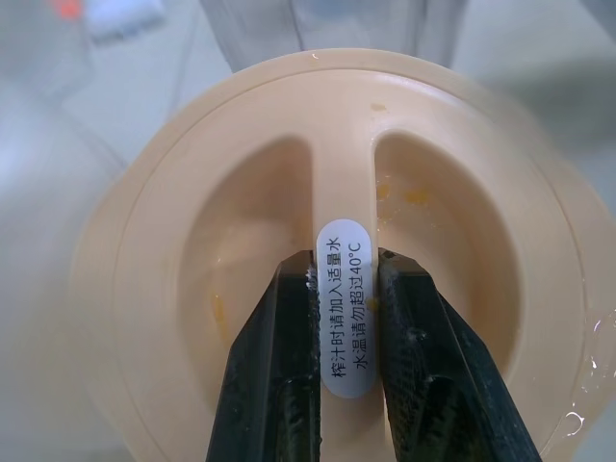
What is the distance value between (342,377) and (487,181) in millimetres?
64

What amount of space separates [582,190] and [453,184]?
34mm

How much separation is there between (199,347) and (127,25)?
454 millimetres

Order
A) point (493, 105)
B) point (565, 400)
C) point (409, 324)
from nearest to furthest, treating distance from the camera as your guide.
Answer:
point (409, 324), point (565, 400), point (493, 105)

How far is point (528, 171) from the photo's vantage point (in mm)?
104

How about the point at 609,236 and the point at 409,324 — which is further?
the point at 609,236

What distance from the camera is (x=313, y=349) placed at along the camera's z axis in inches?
2.45

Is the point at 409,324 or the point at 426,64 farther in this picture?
the point at 426,64

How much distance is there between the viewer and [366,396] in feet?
0.27

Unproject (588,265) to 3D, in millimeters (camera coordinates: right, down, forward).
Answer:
(71, 8, 95)

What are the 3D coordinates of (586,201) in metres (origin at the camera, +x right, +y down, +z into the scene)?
(0.075, -0.008, 0.101)

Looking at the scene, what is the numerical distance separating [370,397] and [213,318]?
48 mm

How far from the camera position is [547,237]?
97 mm

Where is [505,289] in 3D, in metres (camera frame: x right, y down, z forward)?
(0.051, 0.015, 0.097)

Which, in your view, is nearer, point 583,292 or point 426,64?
point 583,292

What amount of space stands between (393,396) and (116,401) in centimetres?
6.5

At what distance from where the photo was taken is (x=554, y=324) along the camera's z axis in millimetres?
91

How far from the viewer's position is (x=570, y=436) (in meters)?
0.09

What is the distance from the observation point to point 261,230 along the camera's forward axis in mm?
113

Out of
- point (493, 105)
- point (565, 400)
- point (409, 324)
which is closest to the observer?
point (409, 324)

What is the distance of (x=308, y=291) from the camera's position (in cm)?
7.3

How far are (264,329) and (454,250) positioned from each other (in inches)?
2.66

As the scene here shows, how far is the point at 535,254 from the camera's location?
0.10 m
